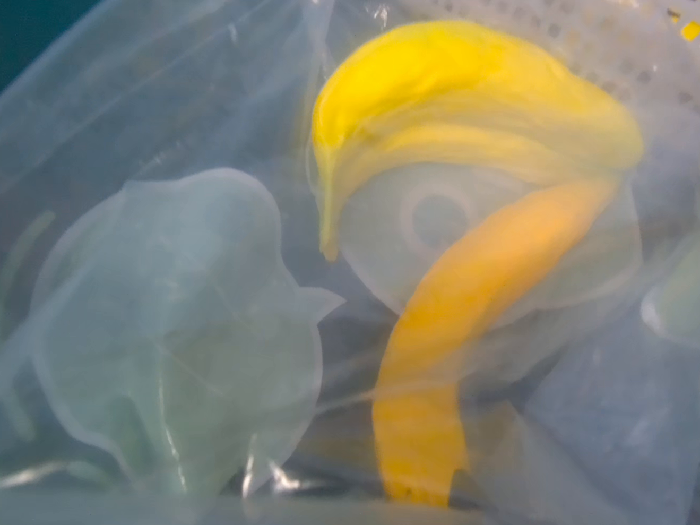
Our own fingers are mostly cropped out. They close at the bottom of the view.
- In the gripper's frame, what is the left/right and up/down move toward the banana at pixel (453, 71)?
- Right by 5.0cm, up by 10.3cm
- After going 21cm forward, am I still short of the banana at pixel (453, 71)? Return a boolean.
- False
